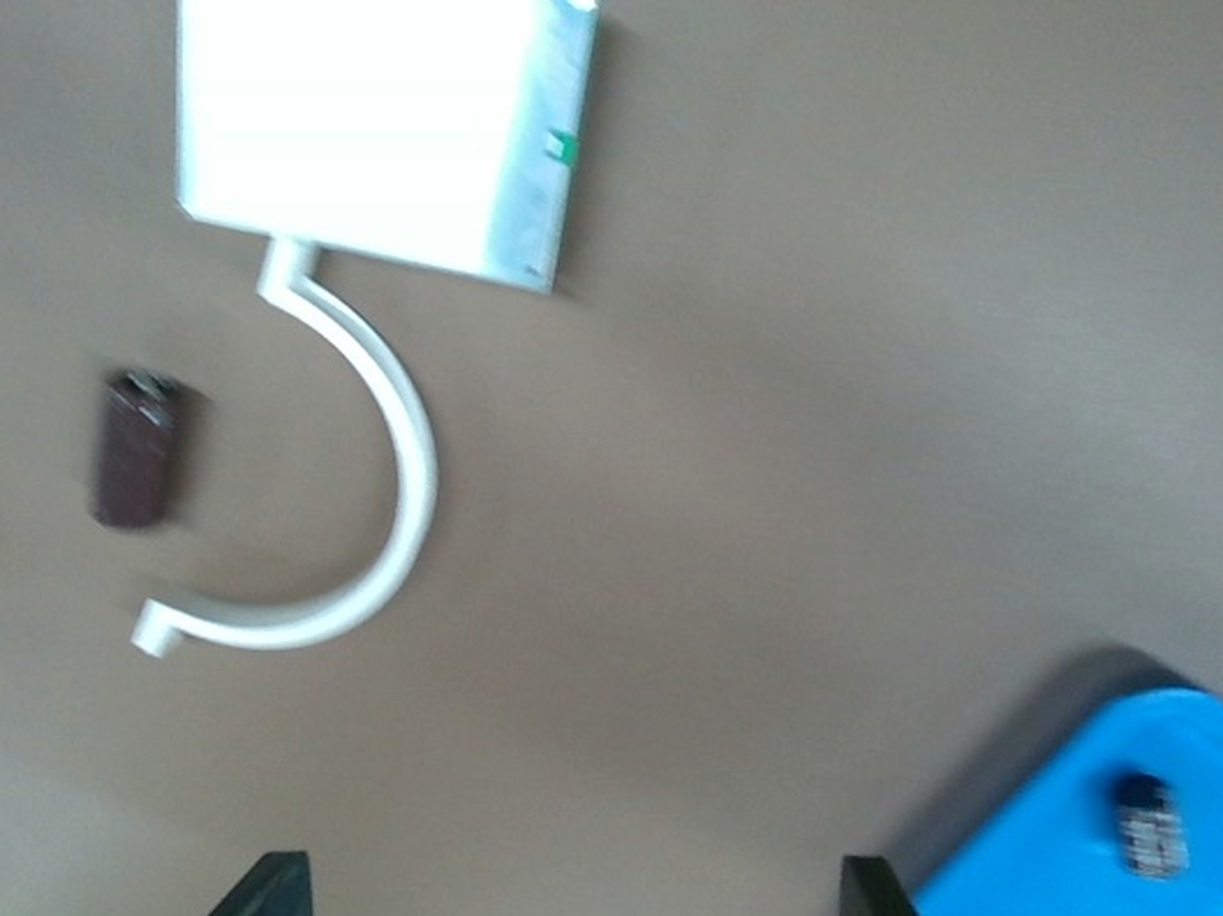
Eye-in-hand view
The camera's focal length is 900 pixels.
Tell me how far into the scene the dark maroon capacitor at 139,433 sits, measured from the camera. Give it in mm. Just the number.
358

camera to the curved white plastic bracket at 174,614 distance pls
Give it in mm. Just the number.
393

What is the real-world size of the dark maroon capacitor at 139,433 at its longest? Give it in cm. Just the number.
6.5

